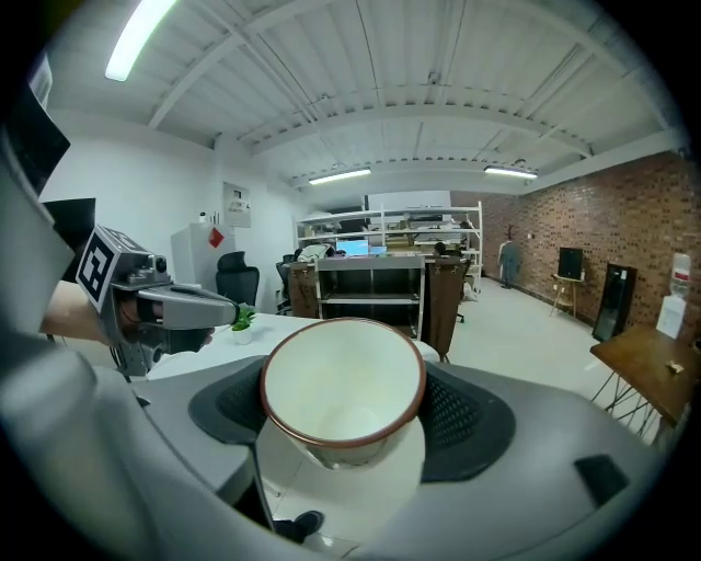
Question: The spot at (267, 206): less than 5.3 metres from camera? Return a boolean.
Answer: True

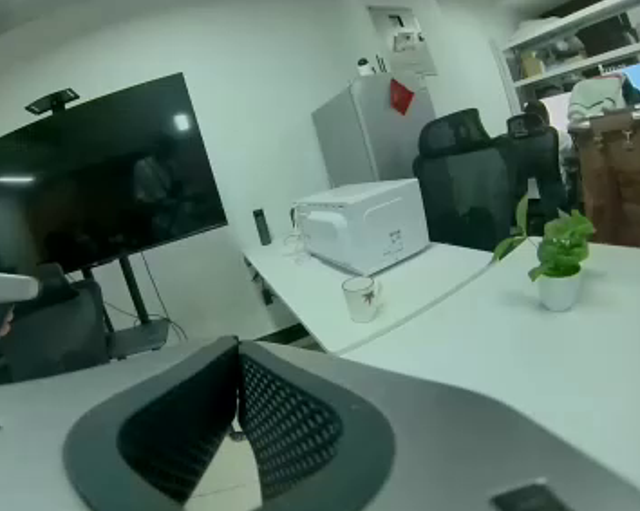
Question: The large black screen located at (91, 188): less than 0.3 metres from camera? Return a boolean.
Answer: False

